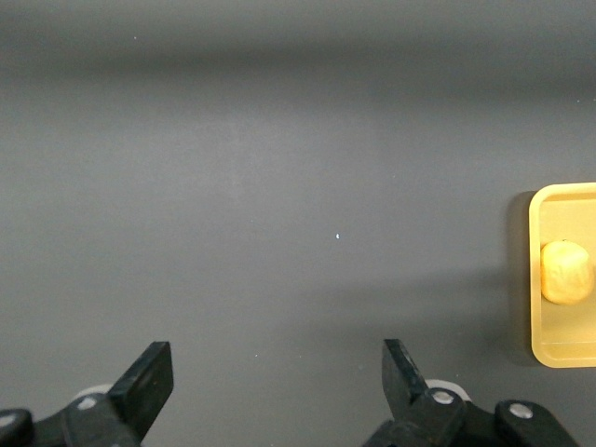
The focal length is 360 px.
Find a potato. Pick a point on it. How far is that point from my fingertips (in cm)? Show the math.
Where the fingertips would meet: at (278, 363), depth ~ 16.4 cm
Potato: at (566, 272), depth ~ 48.3 cm
Forward = object depth - fingertip depth = 48.3 - 16.4 = 31.9 cm
Right of the fingertips ~ 36.9 cm
Down from the fingertips ~ -0.2 cm
Distance = sqrt(forward**2 + right**2 + down**2) = sqrt(31.9**2 + 36.9**2 + (-0.2)**2) = 48.8 cm
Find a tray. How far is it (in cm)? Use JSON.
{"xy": [549, 348], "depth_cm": 52.9}
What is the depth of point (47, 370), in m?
0.56
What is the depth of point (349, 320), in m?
0.55
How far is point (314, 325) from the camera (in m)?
0.55
